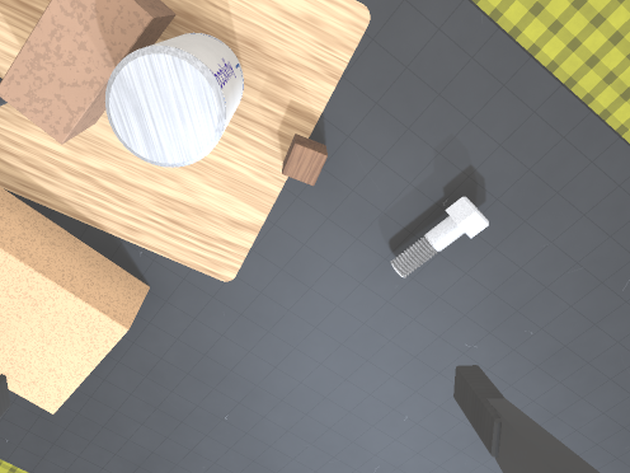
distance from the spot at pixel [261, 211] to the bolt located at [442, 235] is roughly 16.0cm
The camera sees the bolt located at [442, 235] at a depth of 40.5cm.
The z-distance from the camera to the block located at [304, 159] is 36.2cm.
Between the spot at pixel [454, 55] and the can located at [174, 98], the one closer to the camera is the can located at [174, 98].
